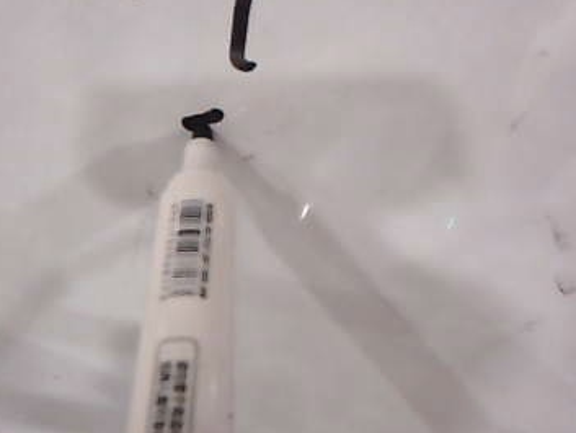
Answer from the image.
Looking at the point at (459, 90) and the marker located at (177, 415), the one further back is the point at (459, 90).
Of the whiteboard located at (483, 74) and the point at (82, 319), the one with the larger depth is the point at (82, 319).
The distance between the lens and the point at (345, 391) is 0.207 metres.
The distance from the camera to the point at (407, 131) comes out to 0.162 metres.
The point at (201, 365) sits 0.115 metres from the camera.
